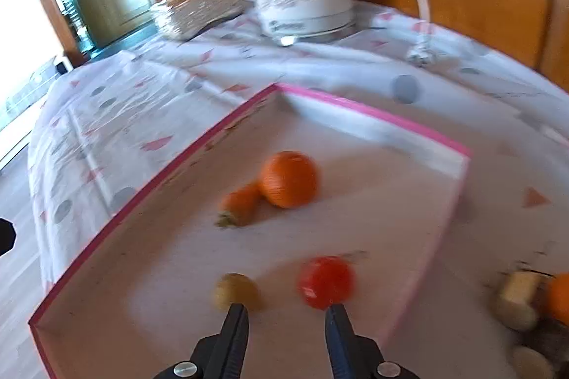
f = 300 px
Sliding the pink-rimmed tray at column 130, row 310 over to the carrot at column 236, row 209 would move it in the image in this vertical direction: up.
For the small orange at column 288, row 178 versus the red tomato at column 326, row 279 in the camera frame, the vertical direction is up.
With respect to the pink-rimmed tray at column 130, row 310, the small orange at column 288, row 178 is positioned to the right in the frame.
